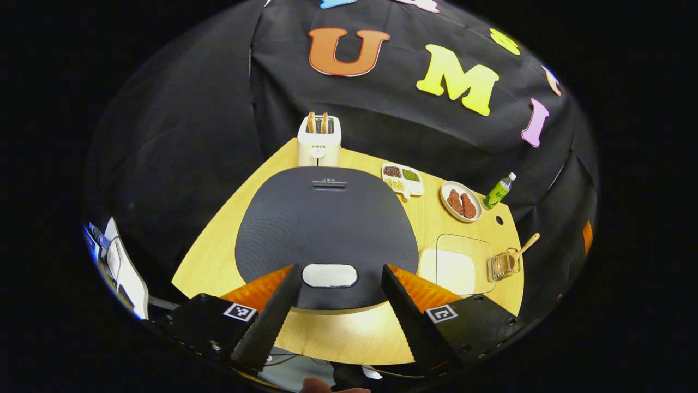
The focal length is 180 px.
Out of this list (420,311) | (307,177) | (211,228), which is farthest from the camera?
(211,228)

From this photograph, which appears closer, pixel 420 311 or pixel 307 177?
pixel 420 311

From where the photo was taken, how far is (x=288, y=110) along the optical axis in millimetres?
637

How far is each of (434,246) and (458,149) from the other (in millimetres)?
517

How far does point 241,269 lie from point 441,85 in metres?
0.794

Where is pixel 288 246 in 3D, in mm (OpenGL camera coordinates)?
(-61, -56, -168)

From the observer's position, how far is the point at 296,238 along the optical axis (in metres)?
0.176

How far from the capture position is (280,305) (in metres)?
0.091

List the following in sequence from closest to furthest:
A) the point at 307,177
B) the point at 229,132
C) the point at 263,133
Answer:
the point at 307,177 < the point at 229,132 < the point at 263,133

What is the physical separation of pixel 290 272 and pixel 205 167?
0.745 m

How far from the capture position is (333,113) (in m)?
0.616

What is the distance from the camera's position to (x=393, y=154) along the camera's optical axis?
70.1cm

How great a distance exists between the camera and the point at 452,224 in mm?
457

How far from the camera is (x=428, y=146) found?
639mm

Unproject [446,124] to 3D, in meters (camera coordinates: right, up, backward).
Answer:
(0.397, 0.336, -0.553)

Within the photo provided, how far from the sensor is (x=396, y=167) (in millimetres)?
594

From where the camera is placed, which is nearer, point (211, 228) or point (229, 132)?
point (211, 228)

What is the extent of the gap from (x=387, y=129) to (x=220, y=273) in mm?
750

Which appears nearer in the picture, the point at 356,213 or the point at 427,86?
the point at 356,213

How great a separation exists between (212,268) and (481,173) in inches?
42.74

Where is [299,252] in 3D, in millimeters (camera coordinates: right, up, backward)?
(-48, -62, -165)

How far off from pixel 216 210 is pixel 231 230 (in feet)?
1.781

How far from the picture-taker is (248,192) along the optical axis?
431 mm
